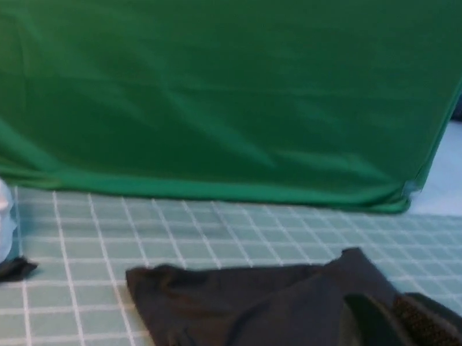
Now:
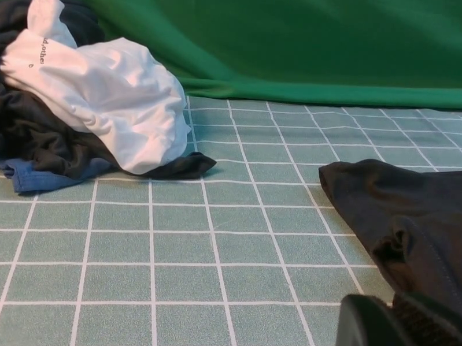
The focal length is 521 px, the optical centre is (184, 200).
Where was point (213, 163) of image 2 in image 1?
[35, 265]
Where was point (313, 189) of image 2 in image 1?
[120, 287]
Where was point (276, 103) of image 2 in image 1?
[97, 194]
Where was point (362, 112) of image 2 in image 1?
[168, 205]
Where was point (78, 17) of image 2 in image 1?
out of view
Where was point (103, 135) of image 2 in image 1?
out of view
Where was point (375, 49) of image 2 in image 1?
[180, 152]
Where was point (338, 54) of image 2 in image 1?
[151, 154]
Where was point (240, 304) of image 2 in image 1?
out of view
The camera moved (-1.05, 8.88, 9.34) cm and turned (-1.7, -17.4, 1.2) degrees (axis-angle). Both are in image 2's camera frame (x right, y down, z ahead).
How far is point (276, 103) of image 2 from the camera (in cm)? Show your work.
Match in image 1: (97, 194)
Lens distortion: small
Corrected for the turn = (97, 194) rotated by (1.7, 17.4, -1.2) degrees = (256, 179)
Shift in y = 179 − 103 = 76 px
Pixels from centre = 179 − 200 = -21 px
Depth = (focal length × move down − pixels from centre × move ahead) / shift = (521 × 8.88 − (-21) × 9.34) / 76 = (4626.48 − (-196.14)) / 76 = 4822.62 / 76 = 63.5 cm
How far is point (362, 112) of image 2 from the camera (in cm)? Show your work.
Match in image 1: (168, 205)
Lens distortion: small
Corrected for the turn = (168, 205) rotated by (1.7, 17.4, -1.2) degrees = (330, 188)
Shift in y = 188 − 112 = 76 px
Pixels from centre = 188 − 200 = -12 px
Depth = (focal length × move down − pixels from centre × move ahead) / shift = (521 × 8.88 − (-12) × 9.34) / 76 = (4626.48 − (-112.08)) / 76 = 4738.56 / 76 = 62.3 cm
